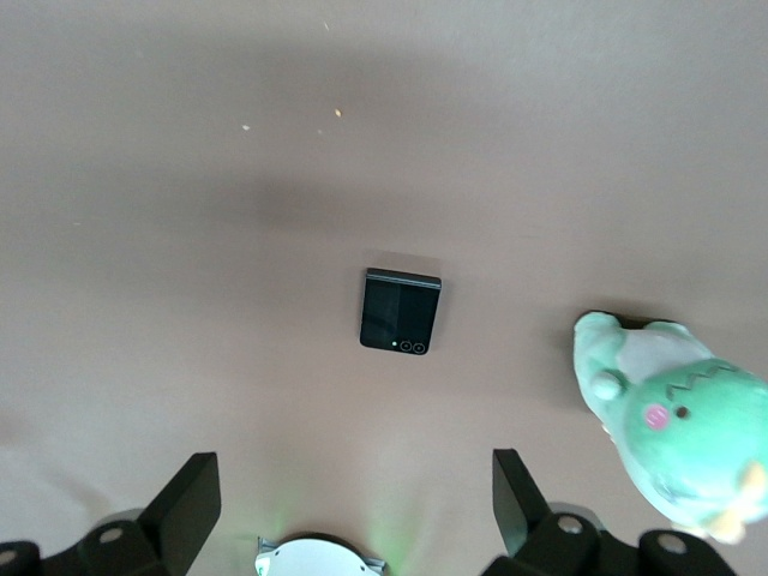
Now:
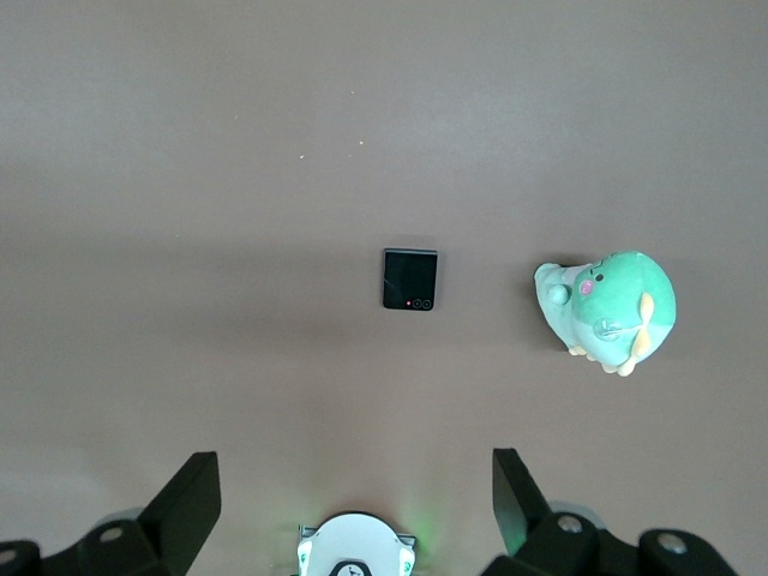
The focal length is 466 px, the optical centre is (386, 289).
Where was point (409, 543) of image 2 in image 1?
[378, 565]
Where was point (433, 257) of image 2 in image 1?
[435, 291]
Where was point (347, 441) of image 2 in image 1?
[311, 471]
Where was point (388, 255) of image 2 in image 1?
[370, 281]
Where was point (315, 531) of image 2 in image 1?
[274, 548]
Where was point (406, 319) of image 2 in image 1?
[390, 359]
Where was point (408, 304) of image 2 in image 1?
[394, 345]
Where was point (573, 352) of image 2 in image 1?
[607, 428]
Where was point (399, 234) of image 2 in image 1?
[388, 252]
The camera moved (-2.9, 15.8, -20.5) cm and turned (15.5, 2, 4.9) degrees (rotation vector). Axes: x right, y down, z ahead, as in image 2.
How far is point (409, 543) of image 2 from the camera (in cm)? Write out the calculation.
Match in image 1: (378, 565)
Lens distortion: small
With the camera's turn undone = (378, 565) rotated by (-15.5, -2, -4.9) degrees = (393, 774)
Parallax in y = 774 - 543 = 231 px
Pixels from centre = 774 - 289 = 485 px
Depth = (focal length · move down - pixels from centre · move ahead) / parallax = (466 · 15.8 - 485 · (-20.5)) / 231 = (7362.8 - (-9942.5)) / 231 = 17305.3 / 231 = 74.9 cm
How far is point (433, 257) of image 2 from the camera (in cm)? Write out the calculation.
Match in image 1: (435, 291)
Lens distortion: small
With the camera's turn undone = (435, 291) rotated by (-15.5, -2, -4.9) degrees = (426, 416)
Parallax in y = 416 - 257 = 159 px
Pixels from centre = 416 - 289 = 127 px
Depth = (focal length · move down - pixels from centre · move ahead) / parallax = (466 · 15.8 - 127 · (-20.5)) / 159 = (7362.8 - (-2603.5)) / 159 = 9966.3 / 159 = 62.7 cm
